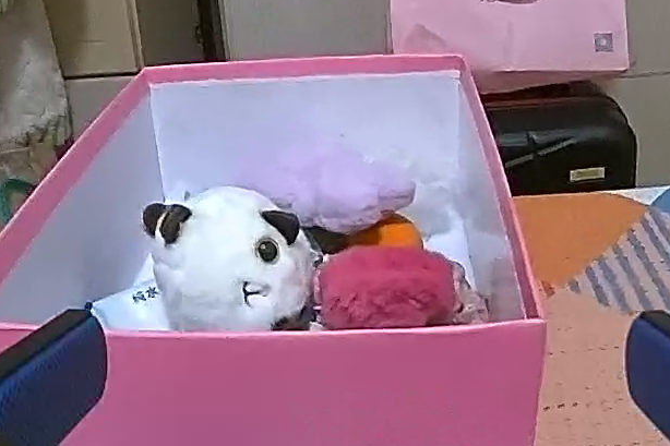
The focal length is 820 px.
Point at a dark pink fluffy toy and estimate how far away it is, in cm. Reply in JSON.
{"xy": [369, 289], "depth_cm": 33.7}
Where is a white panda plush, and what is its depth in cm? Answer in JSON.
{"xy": [236, 264], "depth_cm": 33.0}
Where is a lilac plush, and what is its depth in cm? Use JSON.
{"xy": [326, 185], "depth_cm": 40.7}
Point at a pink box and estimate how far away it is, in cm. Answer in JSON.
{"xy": [212, 436], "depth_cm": 25.3}
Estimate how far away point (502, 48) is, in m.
1.05
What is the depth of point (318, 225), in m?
0.41
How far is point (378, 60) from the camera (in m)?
0.50
